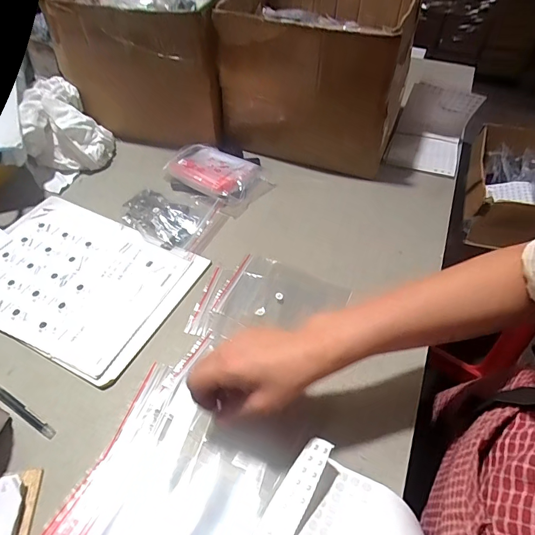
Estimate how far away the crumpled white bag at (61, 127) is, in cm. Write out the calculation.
Opposite edges: (39, 79), (92, 172)
Real span ≈ 20.0 cm
Span in the image = √((92 - 39)² + (172 - 79)²) = 107 px
Focal length ≈ 400 px
Distance = focal length × real span / span in the image = 400 × 20.0 / 107 = 74.8 cm
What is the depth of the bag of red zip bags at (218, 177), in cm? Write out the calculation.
Opposite edges: (178, 152), (257, 199)
Real span ≈ 16.6 cm
Span in the image = √((257 - 178)² + (199 - 152)²) = 92 px
Distance = focal length × real span / span in the image = 400 × 16.6 / 92 = 72.2 cm
